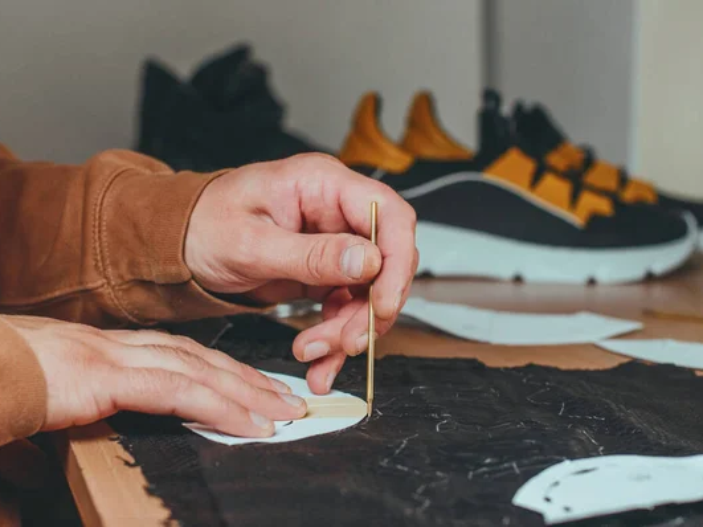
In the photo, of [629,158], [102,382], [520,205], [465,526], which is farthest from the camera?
[629,158]

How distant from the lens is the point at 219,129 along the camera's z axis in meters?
1.55

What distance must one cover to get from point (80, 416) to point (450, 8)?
1.95 m

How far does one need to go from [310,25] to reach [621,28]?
0.73 metres

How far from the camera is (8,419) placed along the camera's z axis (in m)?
0.46

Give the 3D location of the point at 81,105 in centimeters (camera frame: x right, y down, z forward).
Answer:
(-59, -34, 187)

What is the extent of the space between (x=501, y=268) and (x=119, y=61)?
1085 mm

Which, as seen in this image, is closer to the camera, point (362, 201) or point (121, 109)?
point (362, 201)

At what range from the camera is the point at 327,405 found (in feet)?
1.84

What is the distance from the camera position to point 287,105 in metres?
2.09

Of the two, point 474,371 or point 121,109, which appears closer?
point 474,371

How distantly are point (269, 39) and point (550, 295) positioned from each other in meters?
1.20

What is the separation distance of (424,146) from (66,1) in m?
0.88

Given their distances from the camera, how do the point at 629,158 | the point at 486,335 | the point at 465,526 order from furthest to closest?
1. the point at 629,158
2. the point at 486,335
3. the point at 465,526

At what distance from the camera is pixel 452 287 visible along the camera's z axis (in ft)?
3.85

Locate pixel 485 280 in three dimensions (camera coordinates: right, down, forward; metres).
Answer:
(0.19, 0.02, 1.25)

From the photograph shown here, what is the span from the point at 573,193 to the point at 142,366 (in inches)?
35.6

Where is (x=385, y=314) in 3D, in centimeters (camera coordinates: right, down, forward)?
(2, 3, 57)

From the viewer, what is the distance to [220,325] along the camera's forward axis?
2.58 feet

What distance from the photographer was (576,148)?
5.00ft

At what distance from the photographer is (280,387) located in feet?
1.86

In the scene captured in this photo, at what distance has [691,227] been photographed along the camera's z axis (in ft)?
4.15

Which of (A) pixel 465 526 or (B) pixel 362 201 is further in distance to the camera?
(B) pixel 362 201
